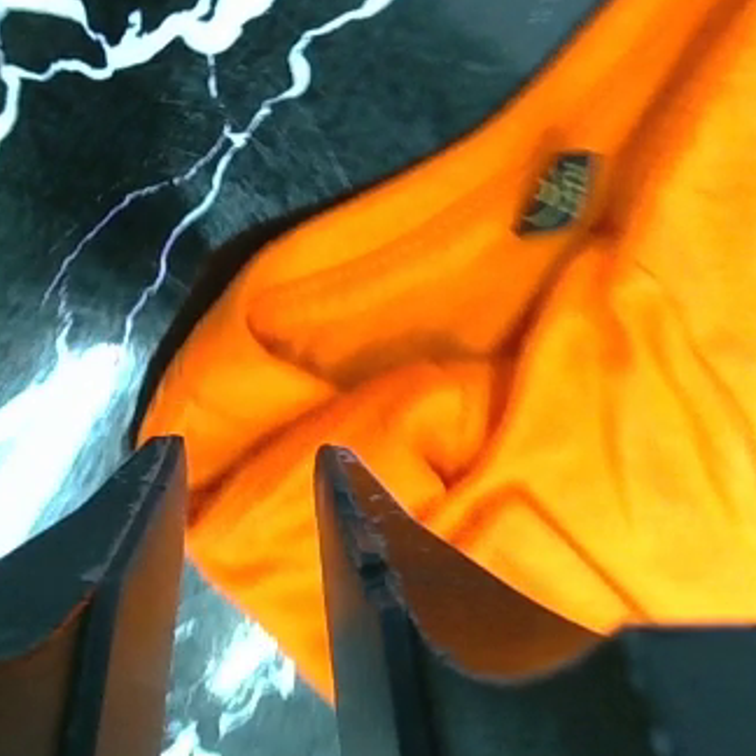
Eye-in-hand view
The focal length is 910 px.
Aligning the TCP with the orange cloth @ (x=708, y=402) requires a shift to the right.
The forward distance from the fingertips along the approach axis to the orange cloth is four centimetres.
